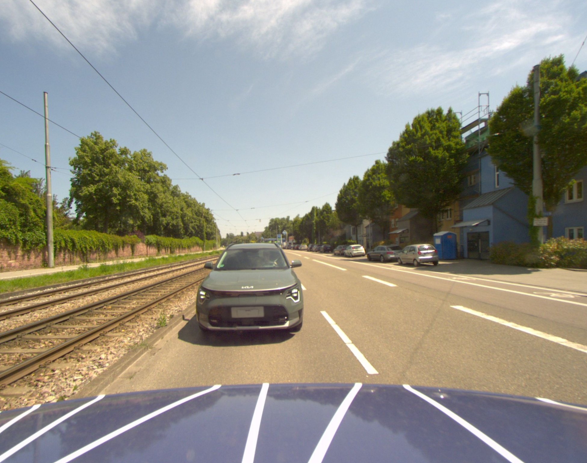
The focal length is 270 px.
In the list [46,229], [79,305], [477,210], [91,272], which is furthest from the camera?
[477,210]

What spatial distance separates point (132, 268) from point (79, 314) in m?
11.6

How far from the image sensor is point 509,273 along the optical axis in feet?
49.6

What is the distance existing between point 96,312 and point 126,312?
0.74 meters

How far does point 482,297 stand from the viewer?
8.53 meters

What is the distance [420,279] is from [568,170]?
33.0 feet

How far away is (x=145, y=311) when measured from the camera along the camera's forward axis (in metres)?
6.37

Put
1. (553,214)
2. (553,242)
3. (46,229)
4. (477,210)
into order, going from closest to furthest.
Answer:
1. (553,242)
2. (46,229)
3. (553,214)
4. (477,210)

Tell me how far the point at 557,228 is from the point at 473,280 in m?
10.3

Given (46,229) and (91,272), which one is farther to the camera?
(46,229)

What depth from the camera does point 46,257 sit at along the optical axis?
54.8 ft

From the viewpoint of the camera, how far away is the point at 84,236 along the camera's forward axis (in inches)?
802

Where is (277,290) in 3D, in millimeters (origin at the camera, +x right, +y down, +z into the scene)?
(-285, 951, 4296)

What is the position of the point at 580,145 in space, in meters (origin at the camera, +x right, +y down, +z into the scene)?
(13.20, -3.92, 14.49)

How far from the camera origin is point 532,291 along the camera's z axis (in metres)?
10.2

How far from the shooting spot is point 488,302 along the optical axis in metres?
7.72

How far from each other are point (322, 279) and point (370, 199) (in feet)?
87.1

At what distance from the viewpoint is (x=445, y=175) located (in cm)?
2403

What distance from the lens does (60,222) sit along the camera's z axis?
761 inches

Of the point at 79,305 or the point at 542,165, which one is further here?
the point at 542,165

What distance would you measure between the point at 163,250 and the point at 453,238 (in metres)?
36.3

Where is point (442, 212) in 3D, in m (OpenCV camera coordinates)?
(13.30, -1.65, 26.69)
